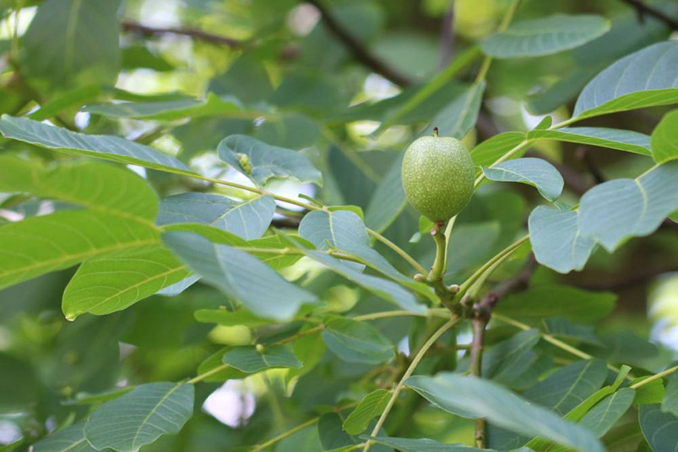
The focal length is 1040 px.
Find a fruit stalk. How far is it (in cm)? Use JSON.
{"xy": [439, 253], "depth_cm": 49.2}
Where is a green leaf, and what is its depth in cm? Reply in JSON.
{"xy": [167, 109], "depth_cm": 64.1}
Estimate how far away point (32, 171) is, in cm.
40.2
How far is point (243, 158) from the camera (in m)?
0.56
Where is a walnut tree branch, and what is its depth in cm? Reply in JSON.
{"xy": [179, 31], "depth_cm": 93.9}
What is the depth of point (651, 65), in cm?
56.2
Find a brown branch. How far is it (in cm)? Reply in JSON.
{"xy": [476, 371], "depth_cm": 55.0}
